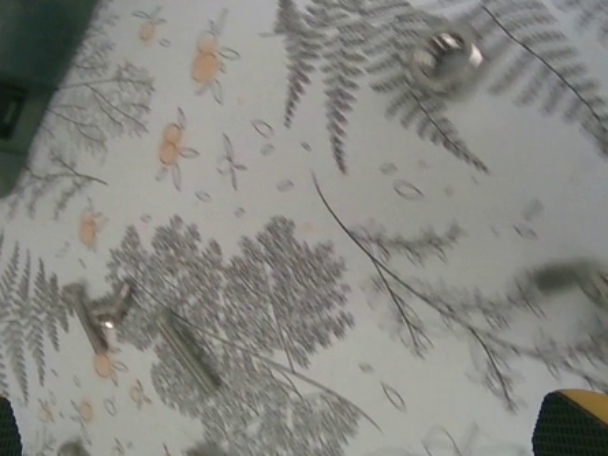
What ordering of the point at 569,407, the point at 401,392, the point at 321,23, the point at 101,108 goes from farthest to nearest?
1. the point at 101,108
2. the point at 321,23
3. the point at 401,392
4. the point at 569,407

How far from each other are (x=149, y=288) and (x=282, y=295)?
6.6 cm

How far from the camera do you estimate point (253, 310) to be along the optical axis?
0.610ft

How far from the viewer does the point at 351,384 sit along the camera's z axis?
164 mm

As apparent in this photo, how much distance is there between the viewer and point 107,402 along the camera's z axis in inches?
8.89

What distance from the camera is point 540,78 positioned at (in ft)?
0.46

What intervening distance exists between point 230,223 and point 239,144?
0.095 ft

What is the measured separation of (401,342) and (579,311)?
0.154ft

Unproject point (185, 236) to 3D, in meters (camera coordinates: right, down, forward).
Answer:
(-0.046, 0.003, 0.207)

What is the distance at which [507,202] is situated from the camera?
14.3 centimetres

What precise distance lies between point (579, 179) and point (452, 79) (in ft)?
0.13

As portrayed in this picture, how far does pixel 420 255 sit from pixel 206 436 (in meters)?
0.10

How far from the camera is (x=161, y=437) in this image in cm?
20.6

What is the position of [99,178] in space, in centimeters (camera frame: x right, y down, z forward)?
(-9.4, -2.3, 24.1)

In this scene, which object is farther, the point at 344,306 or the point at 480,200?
the point at 344,306

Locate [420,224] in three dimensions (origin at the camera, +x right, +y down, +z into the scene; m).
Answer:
(0.033, -0.001, 0.155)

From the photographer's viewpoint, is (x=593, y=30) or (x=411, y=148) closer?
(x=593, y=30)

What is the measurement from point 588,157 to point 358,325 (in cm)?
7.6

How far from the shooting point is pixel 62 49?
25.0cm

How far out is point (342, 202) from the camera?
0.17m

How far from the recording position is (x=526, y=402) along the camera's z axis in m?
0.14

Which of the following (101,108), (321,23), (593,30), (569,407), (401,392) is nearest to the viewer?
(569,407)
